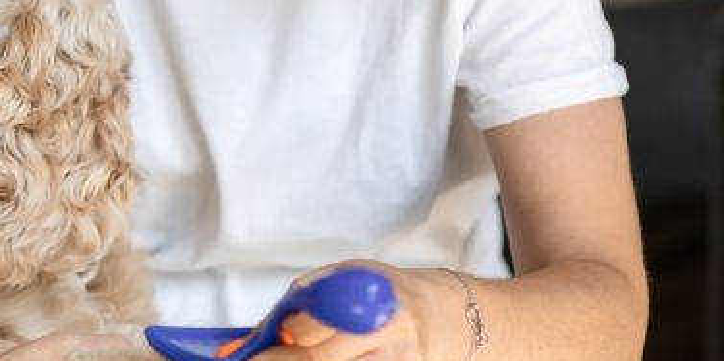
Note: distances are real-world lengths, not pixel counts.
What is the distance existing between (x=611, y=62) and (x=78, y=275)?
1.29ft

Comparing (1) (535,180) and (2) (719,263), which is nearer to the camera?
(1) (535,180)

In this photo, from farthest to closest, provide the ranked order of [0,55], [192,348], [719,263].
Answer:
[719,263] → [0,55] → [192,348]

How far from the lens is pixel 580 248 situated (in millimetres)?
1455

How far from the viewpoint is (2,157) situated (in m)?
1.41

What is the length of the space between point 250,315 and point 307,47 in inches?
7.8

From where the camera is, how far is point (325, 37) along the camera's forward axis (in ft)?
5.04

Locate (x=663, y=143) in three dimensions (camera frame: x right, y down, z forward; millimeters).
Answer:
(394, -48, 2879)

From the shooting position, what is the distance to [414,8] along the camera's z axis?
1519mm

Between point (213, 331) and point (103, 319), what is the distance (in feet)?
0.82

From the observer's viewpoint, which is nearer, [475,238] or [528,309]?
[528,309]

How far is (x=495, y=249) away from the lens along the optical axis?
1.63m

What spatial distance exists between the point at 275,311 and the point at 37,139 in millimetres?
338

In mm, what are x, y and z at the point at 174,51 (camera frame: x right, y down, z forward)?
(-135, -93, 1557)

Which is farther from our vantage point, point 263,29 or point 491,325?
point 263,29

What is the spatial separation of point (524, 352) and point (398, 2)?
0.31 meters

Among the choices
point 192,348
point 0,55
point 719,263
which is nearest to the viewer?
point 192,348

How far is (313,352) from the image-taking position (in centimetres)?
115

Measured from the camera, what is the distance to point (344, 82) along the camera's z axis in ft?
5.06

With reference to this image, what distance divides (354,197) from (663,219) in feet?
4.43

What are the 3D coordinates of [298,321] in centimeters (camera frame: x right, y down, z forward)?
(-3, 7, 114)

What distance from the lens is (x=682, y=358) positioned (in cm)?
276

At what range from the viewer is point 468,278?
1.30m
